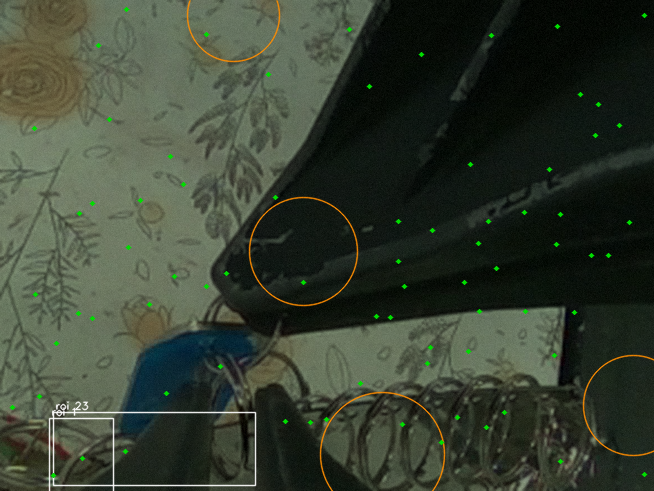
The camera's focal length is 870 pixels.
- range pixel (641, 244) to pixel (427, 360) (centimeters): 21.1
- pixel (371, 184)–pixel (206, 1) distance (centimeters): 28.2
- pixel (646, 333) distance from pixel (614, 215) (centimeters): 26.7
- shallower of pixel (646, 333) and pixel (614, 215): pixel (614, 215)
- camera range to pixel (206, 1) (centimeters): 39.3
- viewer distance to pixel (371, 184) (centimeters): 13.7
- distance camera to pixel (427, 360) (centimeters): 32.4
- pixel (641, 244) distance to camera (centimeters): 11.7
